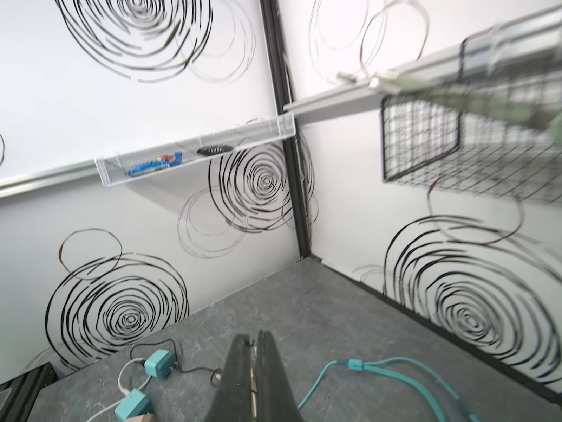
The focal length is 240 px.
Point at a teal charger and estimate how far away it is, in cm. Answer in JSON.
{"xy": [159, 365], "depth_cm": 44.6}
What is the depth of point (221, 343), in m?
0.504
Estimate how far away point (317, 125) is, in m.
0.631
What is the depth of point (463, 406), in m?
0.316
